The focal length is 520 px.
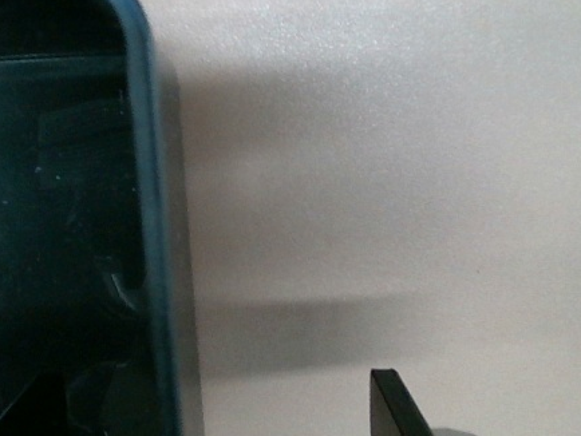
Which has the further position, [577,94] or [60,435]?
[577,94]

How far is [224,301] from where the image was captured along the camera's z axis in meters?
0.203

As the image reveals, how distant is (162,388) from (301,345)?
10.9cm

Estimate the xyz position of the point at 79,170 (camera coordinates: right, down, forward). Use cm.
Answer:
(-8.0, -1.8, 18.9)

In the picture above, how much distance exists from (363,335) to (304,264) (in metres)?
0.038

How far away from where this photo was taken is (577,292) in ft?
0.695

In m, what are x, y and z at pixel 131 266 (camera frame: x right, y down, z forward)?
(-0.062, 0.019, 0.201)

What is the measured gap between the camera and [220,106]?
0.182 metres

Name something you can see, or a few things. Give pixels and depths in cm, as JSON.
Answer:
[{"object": "box wall", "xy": [157, 205], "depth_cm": 9.7}]

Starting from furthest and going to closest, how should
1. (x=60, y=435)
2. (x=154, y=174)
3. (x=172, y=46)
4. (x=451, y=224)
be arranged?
1. (x=451, y=224)
2. (x=172, y=46)
3. (x=60, y=435)
4. (x=154, y=174)

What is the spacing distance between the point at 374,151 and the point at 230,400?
4.53 inches

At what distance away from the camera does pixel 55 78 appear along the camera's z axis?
179 mm

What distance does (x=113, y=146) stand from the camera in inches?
7.39

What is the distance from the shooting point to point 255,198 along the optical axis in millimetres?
193

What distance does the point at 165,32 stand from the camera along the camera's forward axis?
174mm

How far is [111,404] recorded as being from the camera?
213 mm

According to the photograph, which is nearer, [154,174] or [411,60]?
[154,174]

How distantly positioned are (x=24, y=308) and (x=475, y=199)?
18.0cm
